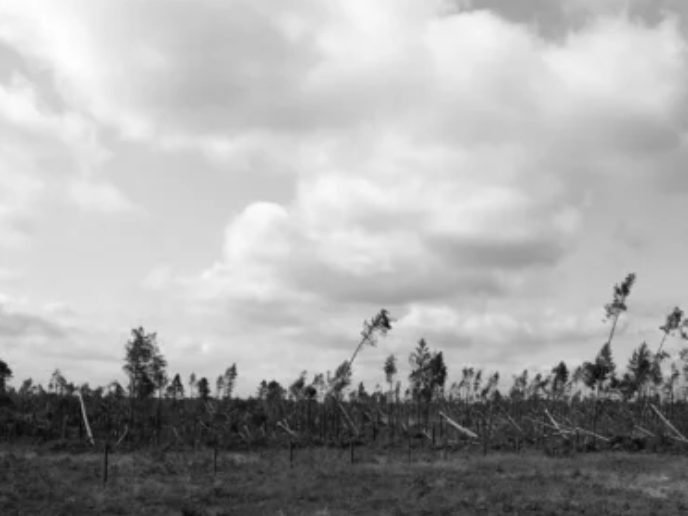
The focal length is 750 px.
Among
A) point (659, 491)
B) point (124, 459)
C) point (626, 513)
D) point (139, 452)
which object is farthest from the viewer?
point (139, 452)

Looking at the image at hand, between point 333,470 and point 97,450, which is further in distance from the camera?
point 97,450

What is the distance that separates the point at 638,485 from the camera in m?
38.8

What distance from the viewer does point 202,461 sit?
172ft

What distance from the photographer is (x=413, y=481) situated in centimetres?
4008

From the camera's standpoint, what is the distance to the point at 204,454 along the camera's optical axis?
61150 mm

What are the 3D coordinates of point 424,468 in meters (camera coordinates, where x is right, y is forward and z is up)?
(5.19, 48.03, -13.48)

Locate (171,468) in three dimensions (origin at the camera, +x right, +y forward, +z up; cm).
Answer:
(-1029, 4697, -1272)

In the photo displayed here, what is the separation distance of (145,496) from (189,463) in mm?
17415

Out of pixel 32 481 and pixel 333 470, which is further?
pixel 333 470

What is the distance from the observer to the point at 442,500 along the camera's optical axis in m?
33.3

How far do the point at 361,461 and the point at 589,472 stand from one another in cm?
1701

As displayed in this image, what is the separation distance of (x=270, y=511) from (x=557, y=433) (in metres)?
50.6

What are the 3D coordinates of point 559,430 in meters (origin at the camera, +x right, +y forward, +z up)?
(20.18, 69.03, -16.14)

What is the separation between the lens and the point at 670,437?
5990 cm

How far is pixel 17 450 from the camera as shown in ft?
228

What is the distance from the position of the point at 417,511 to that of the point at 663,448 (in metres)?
35.7

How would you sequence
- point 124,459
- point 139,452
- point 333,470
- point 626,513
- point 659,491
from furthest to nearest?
1. point 139,452
2. point 124,459
3. point 333,470
4. point 659,491
5. point 626,513

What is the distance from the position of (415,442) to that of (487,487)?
4243cm

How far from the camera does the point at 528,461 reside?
53.2 meters

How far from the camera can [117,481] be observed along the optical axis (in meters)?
40.2

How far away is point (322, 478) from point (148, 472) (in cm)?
1051

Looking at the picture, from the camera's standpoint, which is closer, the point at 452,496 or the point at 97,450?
the point at 452,496
